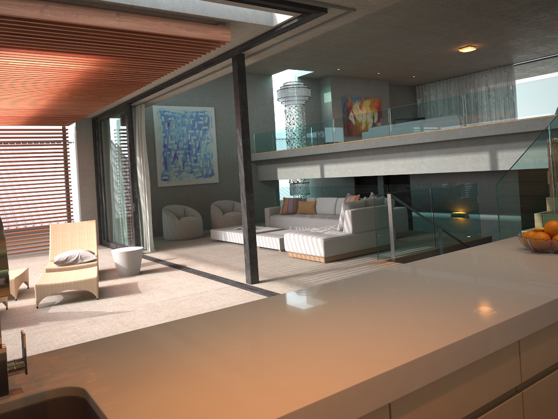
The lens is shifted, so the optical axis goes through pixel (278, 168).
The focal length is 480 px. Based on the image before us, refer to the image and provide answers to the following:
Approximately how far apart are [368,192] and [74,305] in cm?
707

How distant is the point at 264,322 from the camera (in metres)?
1.61

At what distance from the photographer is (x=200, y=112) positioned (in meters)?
12.9

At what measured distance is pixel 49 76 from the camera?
5968mm

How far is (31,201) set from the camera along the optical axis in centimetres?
1424

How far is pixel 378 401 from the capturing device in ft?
3.76

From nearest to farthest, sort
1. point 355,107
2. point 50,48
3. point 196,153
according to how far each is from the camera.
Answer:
point 50,48 → point 196,153 → point 355,107

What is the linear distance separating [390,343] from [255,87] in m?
13.0

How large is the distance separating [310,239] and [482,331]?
19.6ft

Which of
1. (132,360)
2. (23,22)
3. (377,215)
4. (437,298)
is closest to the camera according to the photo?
(132,360)

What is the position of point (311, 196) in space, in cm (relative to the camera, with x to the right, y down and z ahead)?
(86, 73, 1276)

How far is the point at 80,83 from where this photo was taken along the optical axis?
21.3ft

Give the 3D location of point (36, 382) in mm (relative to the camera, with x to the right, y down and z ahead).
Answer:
(-619, 545, 1230)

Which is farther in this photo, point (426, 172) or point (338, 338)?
point (426, 172)

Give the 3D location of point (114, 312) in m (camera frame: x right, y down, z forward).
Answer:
(-1.80, 1.57, 5.28)

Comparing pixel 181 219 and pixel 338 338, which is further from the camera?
pixel 181 219

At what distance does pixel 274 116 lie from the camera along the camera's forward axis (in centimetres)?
1430

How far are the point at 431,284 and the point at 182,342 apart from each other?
105 cm

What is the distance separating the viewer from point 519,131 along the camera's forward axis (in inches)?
289

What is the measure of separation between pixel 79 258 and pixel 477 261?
20.0 feet

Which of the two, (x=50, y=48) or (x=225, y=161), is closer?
(x=50, y=48)

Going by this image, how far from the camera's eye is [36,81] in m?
6.18

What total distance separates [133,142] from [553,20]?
30.5 ft
